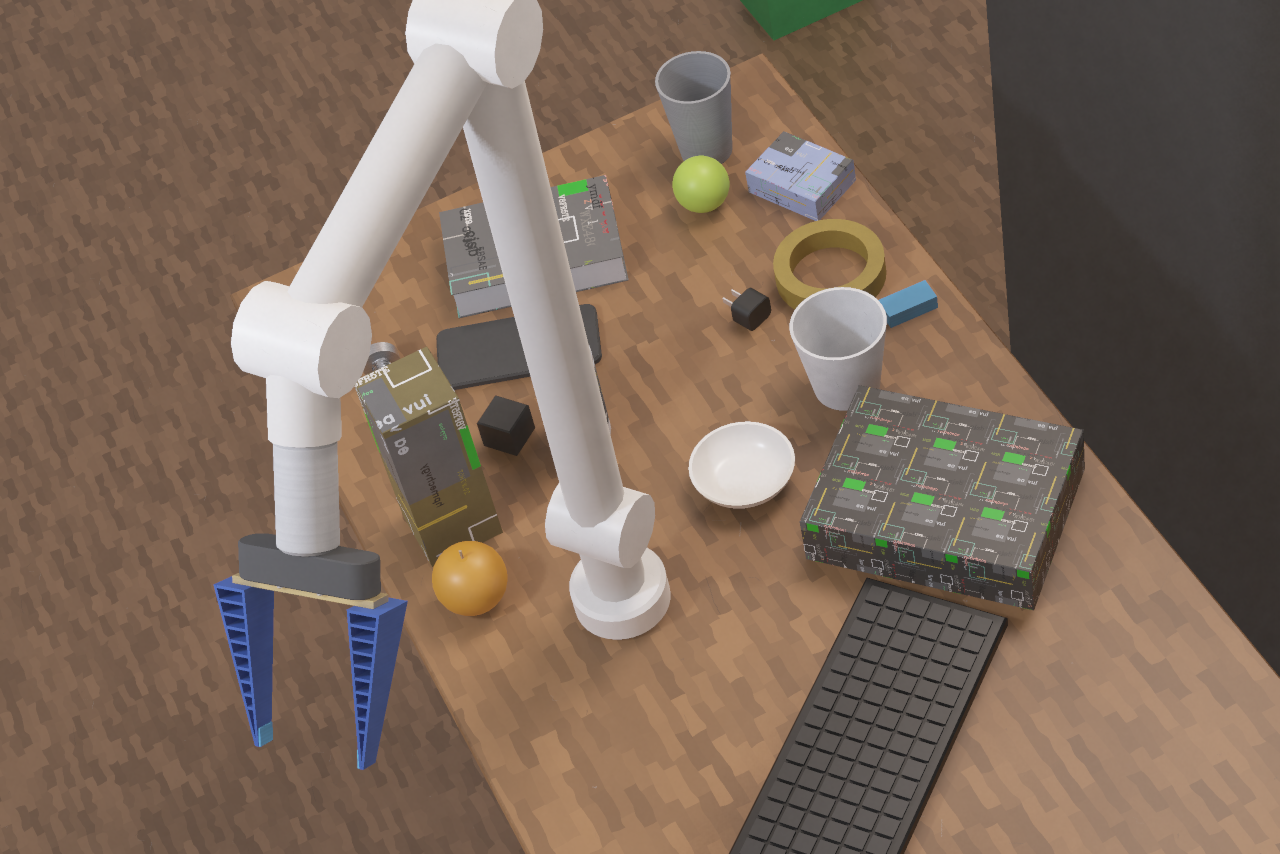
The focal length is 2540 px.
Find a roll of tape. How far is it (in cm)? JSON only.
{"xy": [823, 239], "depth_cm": 247.9}
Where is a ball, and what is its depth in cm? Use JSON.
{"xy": [701, 184], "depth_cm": 250.3}
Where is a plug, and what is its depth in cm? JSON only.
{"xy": [749, 308], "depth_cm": 241.6}
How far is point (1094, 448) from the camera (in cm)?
311.2
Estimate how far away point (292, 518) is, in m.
1.755
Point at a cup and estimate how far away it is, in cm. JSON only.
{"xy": [698, 103], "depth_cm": 250.1}
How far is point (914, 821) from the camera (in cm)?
205.3
